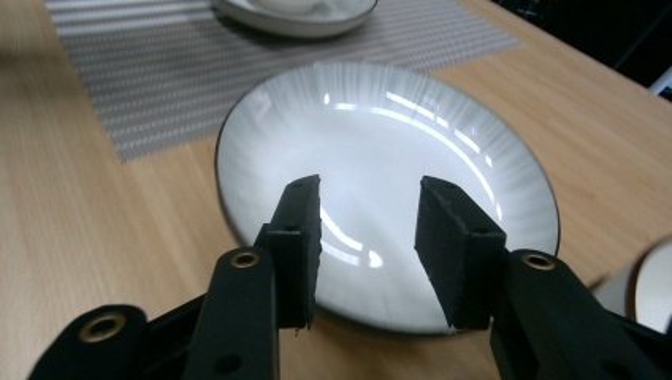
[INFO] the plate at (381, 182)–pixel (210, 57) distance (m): 0.18
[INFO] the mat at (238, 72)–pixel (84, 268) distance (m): 0.18
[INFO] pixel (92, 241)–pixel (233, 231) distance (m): 0.08
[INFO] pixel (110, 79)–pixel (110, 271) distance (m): 0.15
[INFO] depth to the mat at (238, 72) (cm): 28
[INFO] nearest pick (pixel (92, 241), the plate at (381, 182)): pixel (92, 241)
